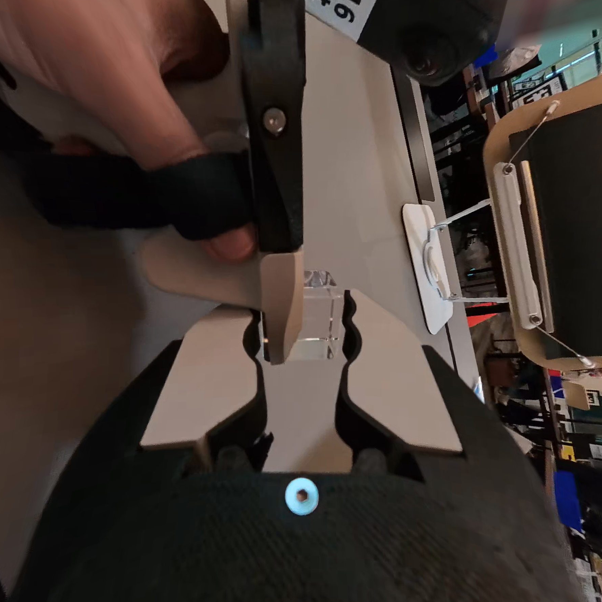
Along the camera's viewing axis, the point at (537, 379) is 367.1 centimeters out.
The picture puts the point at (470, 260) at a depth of 410.5 centimeters.
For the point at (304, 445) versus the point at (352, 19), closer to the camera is the point at (352, 19).
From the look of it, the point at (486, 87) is 152.8 centimeters from the camera.
